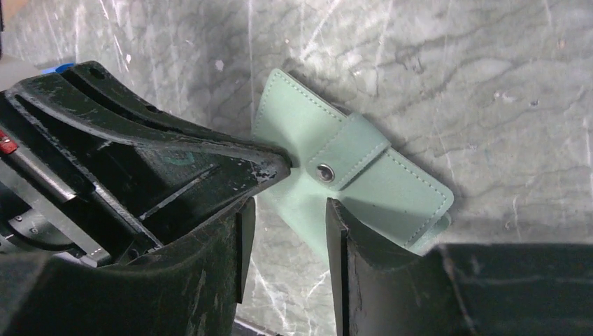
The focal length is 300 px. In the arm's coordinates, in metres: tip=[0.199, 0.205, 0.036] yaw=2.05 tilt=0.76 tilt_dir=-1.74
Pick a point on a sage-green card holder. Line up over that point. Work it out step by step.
Sage-green card holder: pixel (351, 169)
Spot straight below the gripper: (314, 188)
Gap right in the image ≈ 0.025 m
Gap up in the image ≈ 0.021 m
Image right, in the arm's axes = (cos(yaw), sin(yaw)) = (cos(2.05), sin(2.05)) = (-0.461, 0.887)
Image up, in the arm's axes = (-sin(yaw), cos(yaw)) = (-0.887, -0.461)
Move = gap right × image right + gap up × image up = 0.025 × (-0.461, 0.887) + 0.021 × (-0.887, -0.461) = (-0.030, 0.012) m
Target = tip + move = (0.199, 0.205) + (-0.030, 0.012) = (0.169, 0.217) m
Length of the move = √((-0.030)² + 0.012²) = 0.032 m
Lined up to begin with (within 0.02 m)? 0.032 ≥ 0.02, so no
